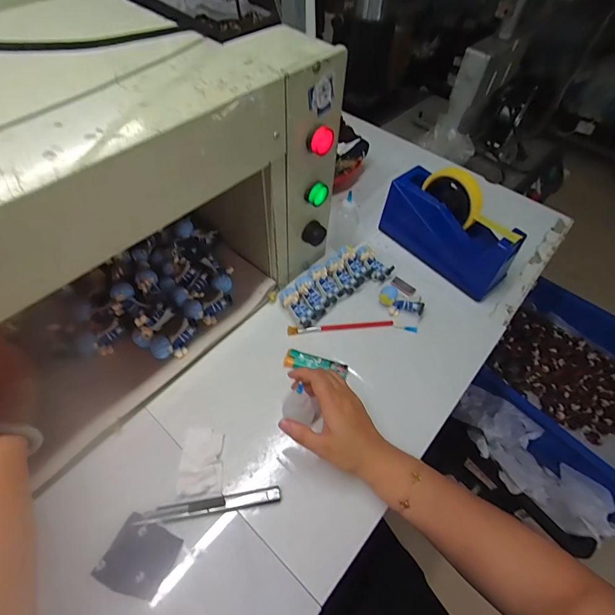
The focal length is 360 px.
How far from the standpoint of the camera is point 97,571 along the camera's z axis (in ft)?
1.085

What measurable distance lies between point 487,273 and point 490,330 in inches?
3.31

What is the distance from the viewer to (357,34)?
803mm

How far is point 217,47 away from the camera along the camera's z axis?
1.050ft

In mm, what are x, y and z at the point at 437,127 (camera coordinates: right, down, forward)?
(267, -370, 743)

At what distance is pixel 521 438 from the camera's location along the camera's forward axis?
0.783 meters

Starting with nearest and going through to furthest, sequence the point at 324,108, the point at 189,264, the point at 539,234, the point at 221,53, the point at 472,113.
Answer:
the point at 221,53 < the point at 324,108 < the point at 189,264 < the point at 539,234 < the point at 472,113

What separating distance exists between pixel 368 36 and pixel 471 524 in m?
0.937

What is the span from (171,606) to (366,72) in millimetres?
1028

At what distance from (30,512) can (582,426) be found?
3.310 ft

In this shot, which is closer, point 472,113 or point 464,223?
point 464,223

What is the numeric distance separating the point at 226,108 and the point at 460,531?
408 millimetres

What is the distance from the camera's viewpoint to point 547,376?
0.913 metres

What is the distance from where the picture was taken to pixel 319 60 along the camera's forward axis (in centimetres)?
31.5

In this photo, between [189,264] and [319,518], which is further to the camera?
[189,264]

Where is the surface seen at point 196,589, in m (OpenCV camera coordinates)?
(-0.101, 0.257, 0.329)

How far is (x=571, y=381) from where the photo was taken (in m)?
0.900

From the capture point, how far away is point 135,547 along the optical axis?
13.53 inches

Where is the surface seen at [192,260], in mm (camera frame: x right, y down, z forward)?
(-159, -66, 501)

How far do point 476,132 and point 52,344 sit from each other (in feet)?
2.905

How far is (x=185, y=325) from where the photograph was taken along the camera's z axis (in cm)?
44.1

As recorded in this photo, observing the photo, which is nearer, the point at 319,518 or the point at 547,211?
the point at 319,518

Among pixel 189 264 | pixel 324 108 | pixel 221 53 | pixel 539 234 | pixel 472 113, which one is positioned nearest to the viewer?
pixel 221 53
